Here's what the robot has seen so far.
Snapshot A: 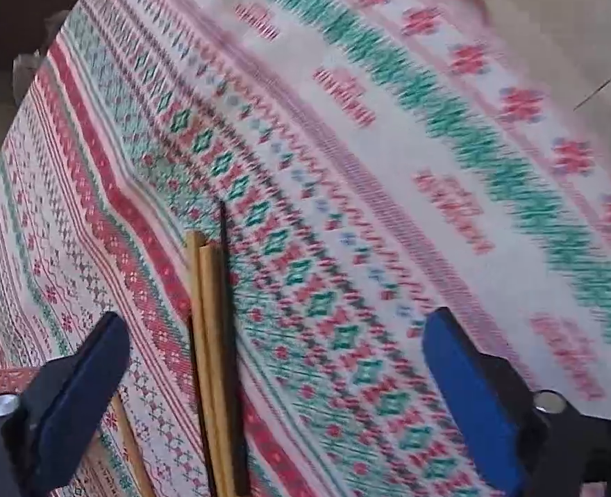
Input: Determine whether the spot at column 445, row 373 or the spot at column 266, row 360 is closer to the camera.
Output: the spot at column 445, row 373
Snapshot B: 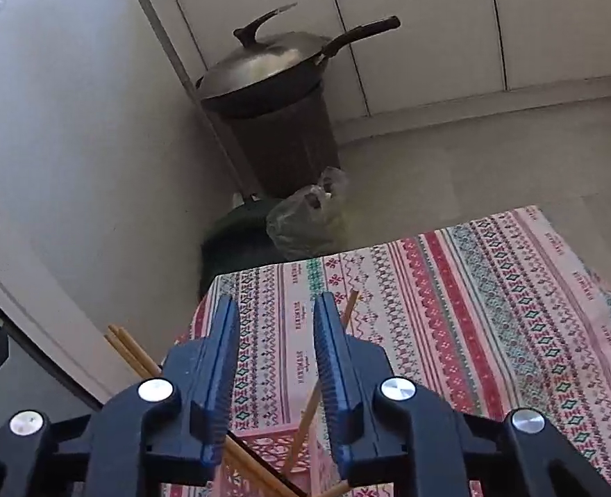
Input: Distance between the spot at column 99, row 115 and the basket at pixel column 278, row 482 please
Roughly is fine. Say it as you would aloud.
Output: sixty-six centimetres
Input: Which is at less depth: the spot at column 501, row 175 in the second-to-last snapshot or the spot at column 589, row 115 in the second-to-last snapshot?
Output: the spot at column 501, row 175 in the second-to-last snapshot
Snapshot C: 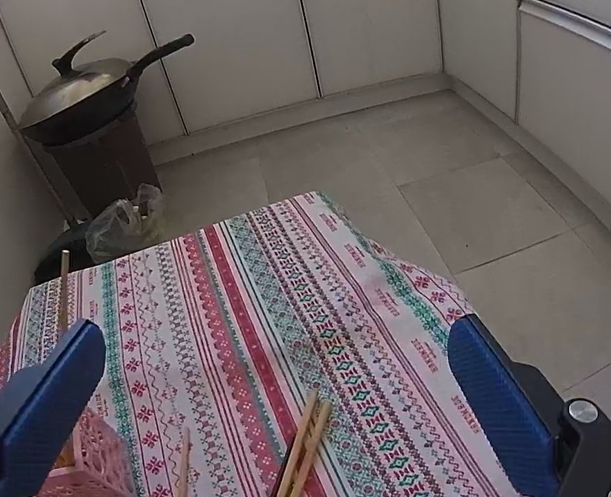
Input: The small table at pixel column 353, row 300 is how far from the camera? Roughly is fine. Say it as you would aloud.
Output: forty-three centimetres
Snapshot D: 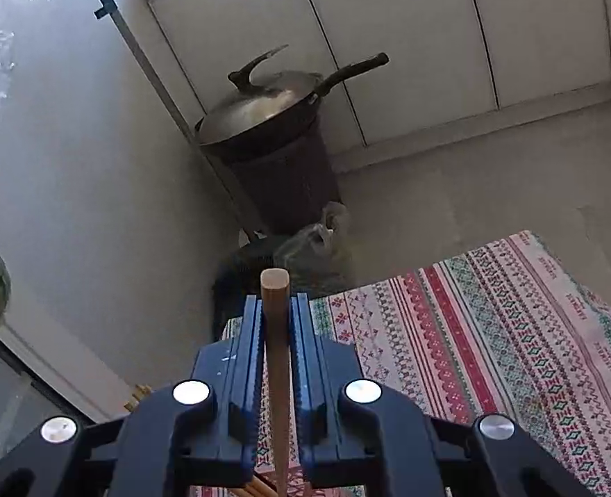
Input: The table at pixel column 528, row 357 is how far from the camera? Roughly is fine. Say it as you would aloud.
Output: forty centimetres
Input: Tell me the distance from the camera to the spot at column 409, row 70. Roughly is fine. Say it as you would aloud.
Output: one hundred four centimetres
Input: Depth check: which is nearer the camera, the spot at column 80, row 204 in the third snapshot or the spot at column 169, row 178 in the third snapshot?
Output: the spot at column 80, row 204 in the third snapshot
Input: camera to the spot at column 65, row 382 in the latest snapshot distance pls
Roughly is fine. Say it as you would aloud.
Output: forty-two centimetres
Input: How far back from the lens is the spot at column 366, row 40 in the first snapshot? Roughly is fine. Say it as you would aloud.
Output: eighteen centimetres
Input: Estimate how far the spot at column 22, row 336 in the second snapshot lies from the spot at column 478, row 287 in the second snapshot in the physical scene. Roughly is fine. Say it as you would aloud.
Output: forty-nine centimetres
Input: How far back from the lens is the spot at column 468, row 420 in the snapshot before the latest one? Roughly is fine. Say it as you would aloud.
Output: thirty-two centimetres
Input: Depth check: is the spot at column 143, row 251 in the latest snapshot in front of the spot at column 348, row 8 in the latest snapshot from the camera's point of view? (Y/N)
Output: Y
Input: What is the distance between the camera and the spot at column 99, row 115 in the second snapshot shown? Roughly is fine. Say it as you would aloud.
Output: sixty-eight centimetres
